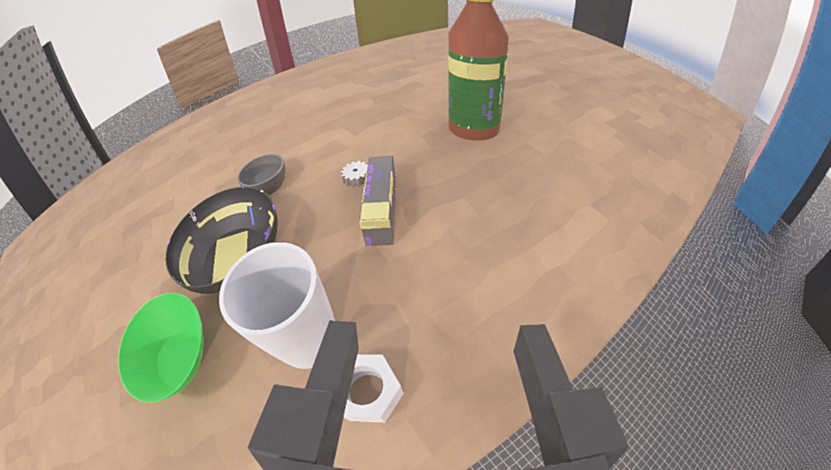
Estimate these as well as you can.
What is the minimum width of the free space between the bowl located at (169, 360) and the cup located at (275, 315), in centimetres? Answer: 4.1 centimeters
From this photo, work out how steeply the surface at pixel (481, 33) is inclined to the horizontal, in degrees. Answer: 61 degrees
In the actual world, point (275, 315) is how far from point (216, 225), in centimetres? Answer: 13.5 centimeters
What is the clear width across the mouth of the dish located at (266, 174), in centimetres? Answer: 5.0 centimeters
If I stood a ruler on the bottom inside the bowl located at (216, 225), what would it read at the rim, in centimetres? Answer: 3.2 centimeters
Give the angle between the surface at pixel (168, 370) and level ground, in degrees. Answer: 0 degrees
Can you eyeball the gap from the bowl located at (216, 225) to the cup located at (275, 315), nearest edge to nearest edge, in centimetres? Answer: 3.2 centimeters
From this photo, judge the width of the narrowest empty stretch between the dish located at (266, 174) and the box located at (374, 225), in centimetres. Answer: 9.3 centimeters
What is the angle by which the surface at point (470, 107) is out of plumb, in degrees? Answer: 0 degrees
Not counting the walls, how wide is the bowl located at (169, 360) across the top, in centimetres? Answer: 8.5 centimeters
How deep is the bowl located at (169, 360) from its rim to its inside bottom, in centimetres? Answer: 2.8 centimeters
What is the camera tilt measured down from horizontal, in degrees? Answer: 50 degrees
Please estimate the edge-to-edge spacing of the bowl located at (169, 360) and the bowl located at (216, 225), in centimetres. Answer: 0.7 centimeters
